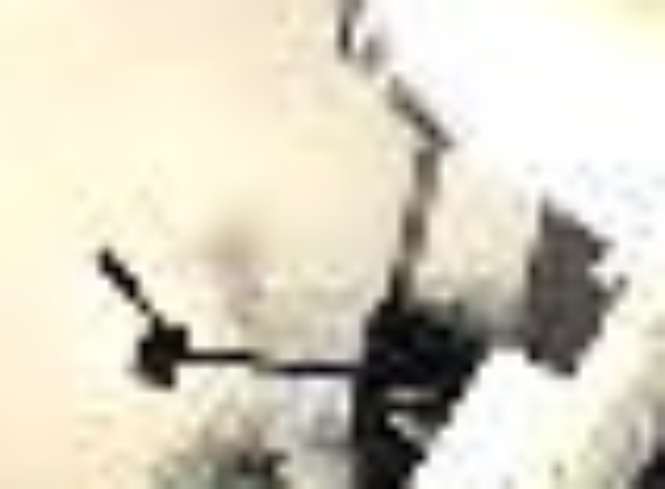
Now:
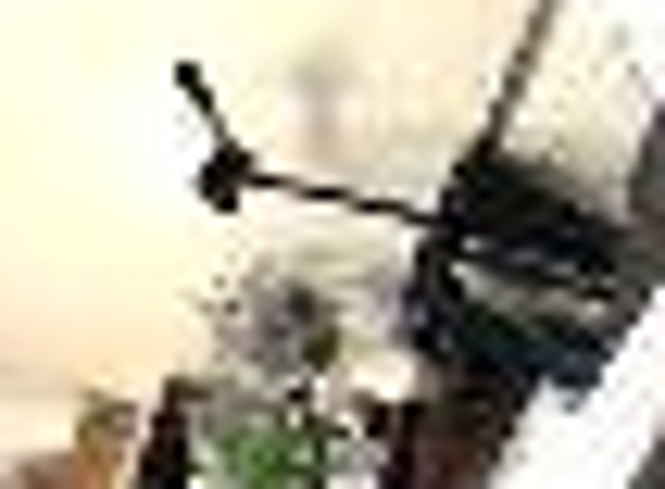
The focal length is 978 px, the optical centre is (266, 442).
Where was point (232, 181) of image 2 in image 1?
[166, 357]
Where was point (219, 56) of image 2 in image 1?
[141, 242]
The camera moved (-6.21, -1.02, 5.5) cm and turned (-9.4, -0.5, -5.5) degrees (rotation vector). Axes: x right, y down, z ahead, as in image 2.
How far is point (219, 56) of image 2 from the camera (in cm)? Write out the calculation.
Same point in image 1: (141, 242)
Lens distortion: too large to triangulate
Depth ≈ 132.7 cm
